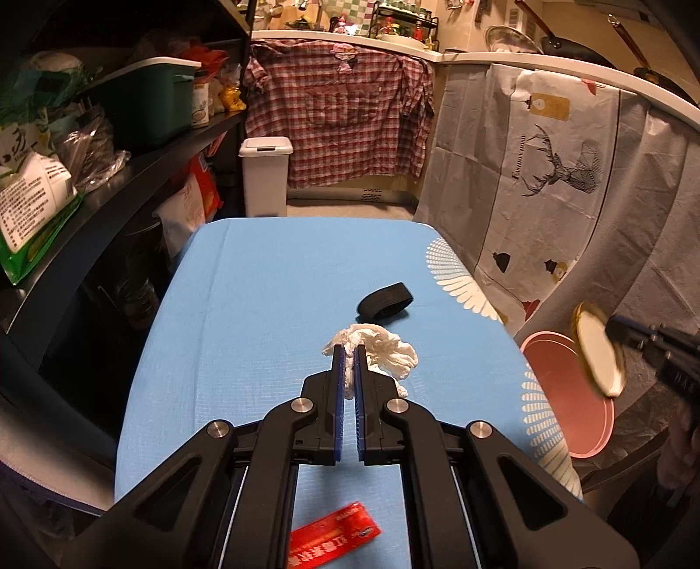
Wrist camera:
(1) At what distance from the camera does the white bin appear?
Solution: The camera is 834 mm from the white bin.
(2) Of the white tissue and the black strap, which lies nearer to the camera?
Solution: The white tissue is nearer.
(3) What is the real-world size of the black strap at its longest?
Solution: 68 mm end to end.
